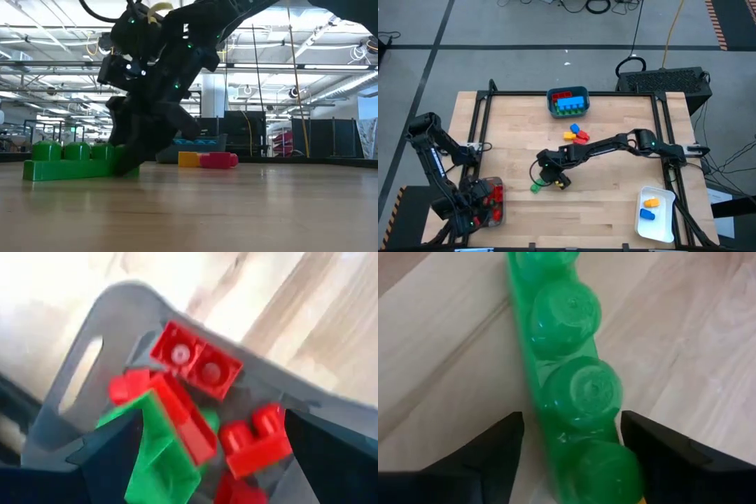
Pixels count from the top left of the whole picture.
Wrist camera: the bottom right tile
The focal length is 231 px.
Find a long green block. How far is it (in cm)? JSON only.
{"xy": [566, 373], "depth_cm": 7.9}
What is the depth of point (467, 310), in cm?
10.6
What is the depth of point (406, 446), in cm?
9.3
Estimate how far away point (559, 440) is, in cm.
8.5
